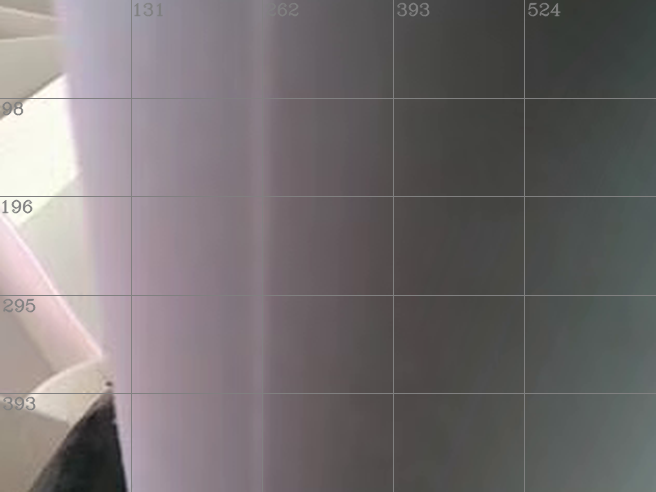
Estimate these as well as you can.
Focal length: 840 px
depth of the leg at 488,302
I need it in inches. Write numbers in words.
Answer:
two inches
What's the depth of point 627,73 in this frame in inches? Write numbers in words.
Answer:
two inches
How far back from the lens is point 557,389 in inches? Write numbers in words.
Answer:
two inches
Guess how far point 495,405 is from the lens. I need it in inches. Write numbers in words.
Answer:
two inches
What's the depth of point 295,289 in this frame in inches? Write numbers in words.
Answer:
two inches
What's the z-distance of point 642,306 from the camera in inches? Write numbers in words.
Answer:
two inches
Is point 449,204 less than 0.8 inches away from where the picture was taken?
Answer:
no
